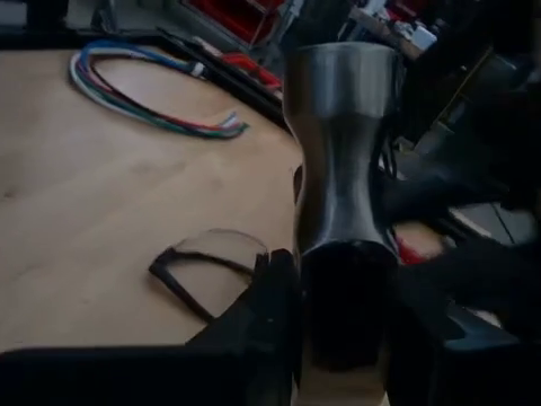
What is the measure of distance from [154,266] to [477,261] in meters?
0.203

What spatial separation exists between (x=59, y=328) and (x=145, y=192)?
0.463 ft

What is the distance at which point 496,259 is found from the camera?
0.142 m

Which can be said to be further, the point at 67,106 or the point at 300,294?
the point at 67,106

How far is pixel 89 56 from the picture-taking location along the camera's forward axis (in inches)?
17.26

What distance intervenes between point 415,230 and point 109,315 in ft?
1.493

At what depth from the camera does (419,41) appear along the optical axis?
2.283 m

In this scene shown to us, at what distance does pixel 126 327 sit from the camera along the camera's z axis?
0.722ft

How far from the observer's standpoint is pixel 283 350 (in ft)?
0.200

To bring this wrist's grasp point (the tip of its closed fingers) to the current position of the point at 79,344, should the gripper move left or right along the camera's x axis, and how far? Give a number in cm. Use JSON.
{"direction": "left", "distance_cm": 12.0}

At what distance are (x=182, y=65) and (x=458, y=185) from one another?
51.7 centimetres

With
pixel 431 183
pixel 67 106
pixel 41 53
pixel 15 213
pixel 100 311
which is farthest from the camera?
pixel 41 53

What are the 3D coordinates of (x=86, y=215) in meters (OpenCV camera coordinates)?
(-0.132, 0.009, 0.270)

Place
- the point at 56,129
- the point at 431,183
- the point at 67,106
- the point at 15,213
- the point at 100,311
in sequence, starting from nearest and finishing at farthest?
the point at 431,183, the point at 100,311, the point at 15,213, the point at 56,129, the point at 67,106

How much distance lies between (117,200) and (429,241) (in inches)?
17.39

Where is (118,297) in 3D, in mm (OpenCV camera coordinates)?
(-94, 59, 233)

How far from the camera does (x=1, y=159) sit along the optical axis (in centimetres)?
27.3

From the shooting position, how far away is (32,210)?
9.89 inches

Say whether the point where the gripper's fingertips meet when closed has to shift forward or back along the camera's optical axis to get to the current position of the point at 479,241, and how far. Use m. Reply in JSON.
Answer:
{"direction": "forward", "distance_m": 0.052}

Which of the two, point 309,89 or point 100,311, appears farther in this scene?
point 100,311

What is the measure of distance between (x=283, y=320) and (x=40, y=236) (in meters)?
0.228

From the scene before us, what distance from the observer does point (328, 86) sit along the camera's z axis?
8.4 cm

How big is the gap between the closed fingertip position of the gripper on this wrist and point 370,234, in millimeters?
34

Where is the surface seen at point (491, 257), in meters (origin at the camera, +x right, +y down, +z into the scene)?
(0.092, 0.023, 0.144)

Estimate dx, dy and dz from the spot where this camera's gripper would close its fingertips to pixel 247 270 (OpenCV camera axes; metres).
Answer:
(-0.036, 0.036, 0.199)

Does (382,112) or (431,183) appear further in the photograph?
(431,183)

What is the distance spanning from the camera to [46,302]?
8.24 inches
